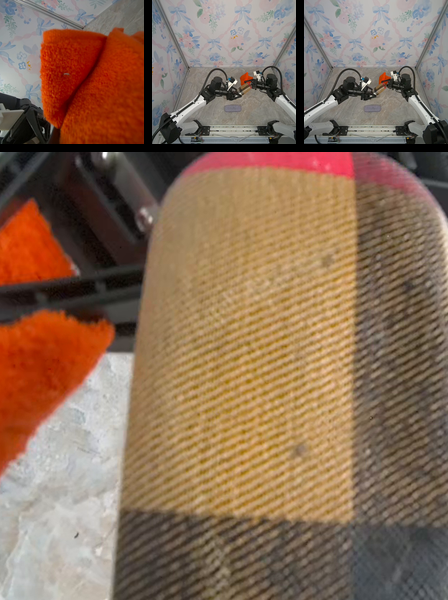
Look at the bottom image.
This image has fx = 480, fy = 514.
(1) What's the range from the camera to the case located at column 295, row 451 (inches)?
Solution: Close to 2.6 inches.
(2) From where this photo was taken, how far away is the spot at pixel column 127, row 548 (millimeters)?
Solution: It's roughly 68 millimeters from the lens.
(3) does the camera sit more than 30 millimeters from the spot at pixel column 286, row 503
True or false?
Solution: True.
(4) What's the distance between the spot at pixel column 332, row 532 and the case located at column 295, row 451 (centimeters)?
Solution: 1.1 centimeters or so.
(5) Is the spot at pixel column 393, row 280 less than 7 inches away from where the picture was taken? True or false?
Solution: True.
